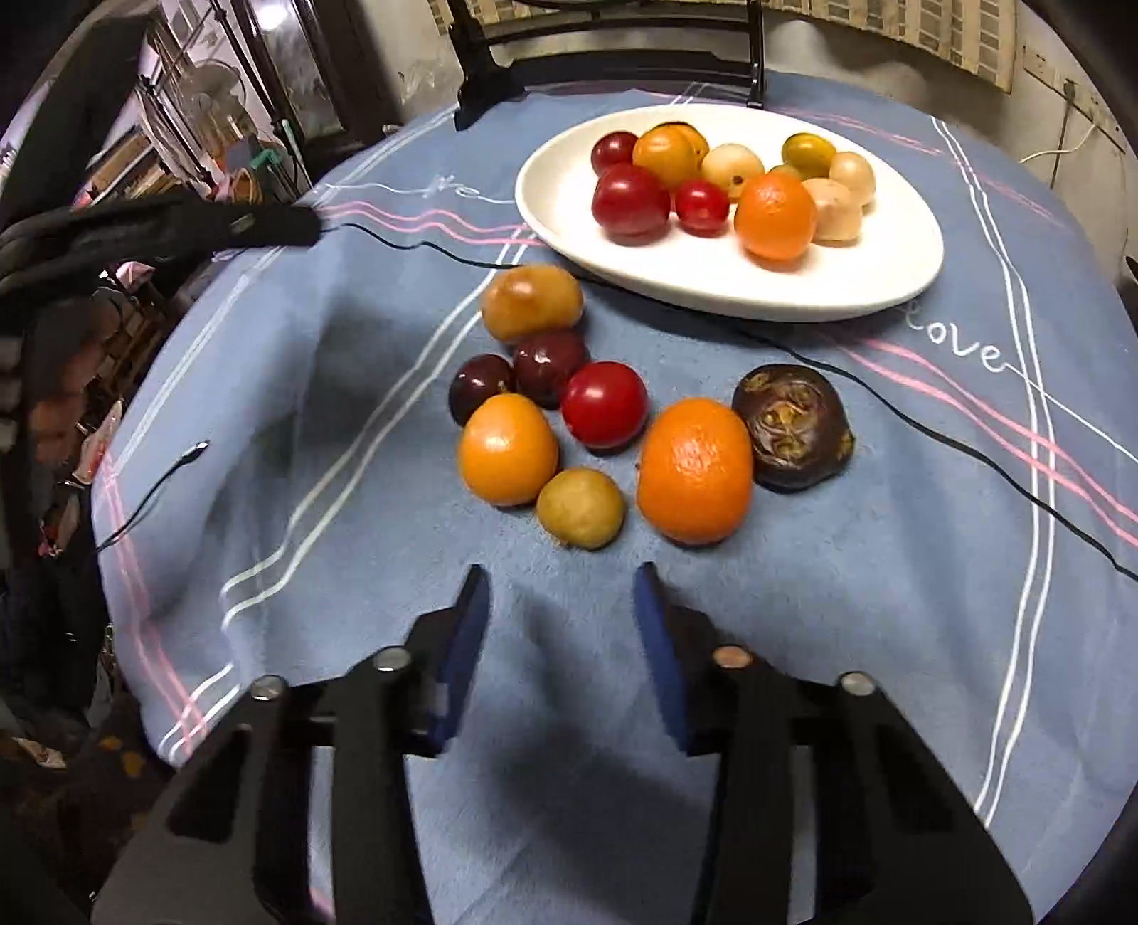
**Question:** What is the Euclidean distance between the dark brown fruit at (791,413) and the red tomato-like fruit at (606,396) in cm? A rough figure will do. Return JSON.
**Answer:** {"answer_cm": 6}

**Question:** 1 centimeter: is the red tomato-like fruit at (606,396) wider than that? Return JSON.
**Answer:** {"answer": true}

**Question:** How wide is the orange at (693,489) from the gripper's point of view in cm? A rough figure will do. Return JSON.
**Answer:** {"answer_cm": 3}

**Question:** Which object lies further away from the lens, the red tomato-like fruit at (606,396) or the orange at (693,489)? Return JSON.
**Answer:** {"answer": "red tomato-like fruit"}

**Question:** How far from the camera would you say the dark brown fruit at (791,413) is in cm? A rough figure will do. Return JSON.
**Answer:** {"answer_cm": 13}

